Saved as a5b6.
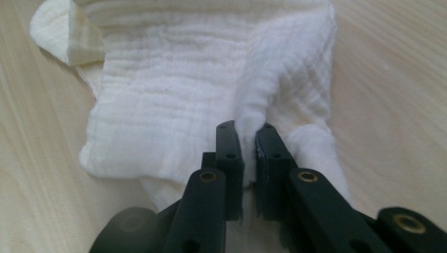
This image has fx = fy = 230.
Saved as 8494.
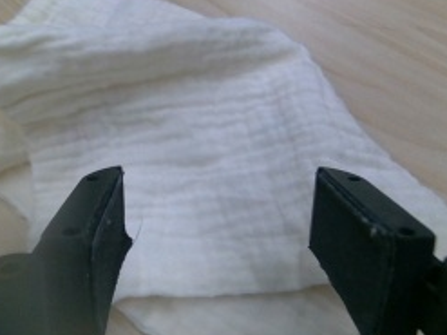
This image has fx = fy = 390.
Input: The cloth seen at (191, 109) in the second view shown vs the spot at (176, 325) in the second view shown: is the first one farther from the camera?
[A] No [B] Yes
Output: [B] Yes
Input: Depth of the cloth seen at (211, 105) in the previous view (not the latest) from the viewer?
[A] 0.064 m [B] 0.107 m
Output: [B] 0.107 m
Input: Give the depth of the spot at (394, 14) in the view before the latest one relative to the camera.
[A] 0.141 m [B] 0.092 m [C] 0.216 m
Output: [A] 0.141 m
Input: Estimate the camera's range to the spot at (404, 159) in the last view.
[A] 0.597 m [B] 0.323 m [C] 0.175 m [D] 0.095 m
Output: [C] 0.175 m
